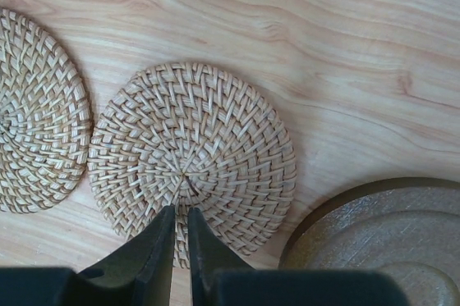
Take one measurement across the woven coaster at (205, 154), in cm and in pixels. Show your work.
Real span: about 9.5 cm
Edge pixels: (101, 113), (285, 214)
Span in pixels = sqrt((285 - 101)^2 + (214 - 113)^2) = 210 px
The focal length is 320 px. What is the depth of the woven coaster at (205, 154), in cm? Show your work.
Distance from the camera = focal length * real span / span in pixels = 320 * 9.5 / 210 = 14.5 cm
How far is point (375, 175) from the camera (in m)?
0.133
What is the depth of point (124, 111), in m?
0.144
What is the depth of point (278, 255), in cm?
15.3
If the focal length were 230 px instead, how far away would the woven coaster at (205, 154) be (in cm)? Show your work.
Distance from the camera = focal length * real span / span in pixels = 230 * 9.5 / 210 = 10.4 cm
